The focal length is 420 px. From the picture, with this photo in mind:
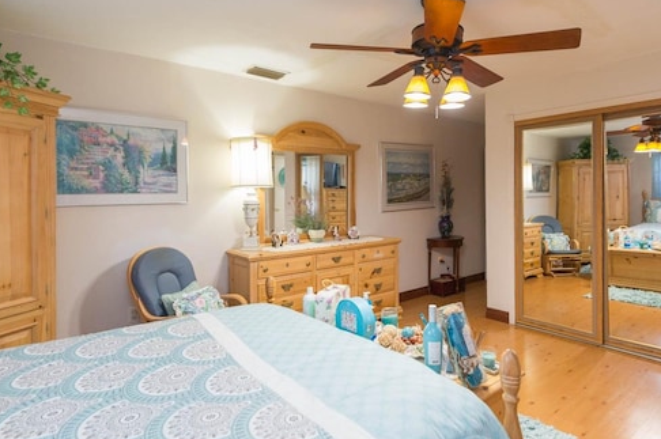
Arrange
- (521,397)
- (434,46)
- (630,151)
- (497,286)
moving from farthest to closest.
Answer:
(497,286), (630,151), (521,397), (434,46)

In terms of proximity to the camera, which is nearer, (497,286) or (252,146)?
(252,146)

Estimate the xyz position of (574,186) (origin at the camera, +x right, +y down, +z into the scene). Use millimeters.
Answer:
(2231, -299, 3646)

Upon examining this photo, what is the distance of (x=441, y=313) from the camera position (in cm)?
174

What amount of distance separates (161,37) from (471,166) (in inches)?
178

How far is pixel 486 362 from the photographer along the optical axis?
1.89m

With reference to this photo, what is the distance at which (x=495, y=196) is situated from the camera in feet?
13.7

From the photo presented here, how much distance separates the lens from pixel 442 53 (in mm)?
2087

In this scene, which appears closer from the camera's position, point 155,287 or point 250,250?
point 155,287

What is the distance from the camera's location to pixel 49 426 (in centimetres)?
113

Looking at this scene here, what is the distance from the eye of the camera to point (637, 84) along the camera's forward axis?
312 cm

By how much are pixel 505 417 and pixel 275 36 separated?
254cm

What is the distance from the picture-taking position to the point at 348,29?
262 cm

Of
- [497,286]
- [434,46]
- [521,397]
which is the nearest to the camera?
[434,46]

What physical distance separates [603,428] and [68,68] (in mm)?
4077

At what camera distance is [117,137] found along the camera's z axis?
318 centimetres

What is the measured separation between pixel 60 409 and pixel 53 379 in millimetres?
245

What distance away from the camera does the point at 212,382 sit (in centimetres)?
133

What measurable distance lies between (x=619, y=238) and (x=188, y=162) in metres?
3.73

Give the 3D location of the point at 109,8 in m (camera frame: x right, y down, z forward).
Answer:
(-1.26, -1.21, 2.42)

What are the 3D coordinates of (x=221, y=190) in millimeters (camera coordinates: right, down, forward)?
(-959, -260, 3756)

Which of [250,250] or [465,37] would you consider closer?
[465,37]

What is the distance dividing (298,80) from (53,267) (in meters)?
2.45
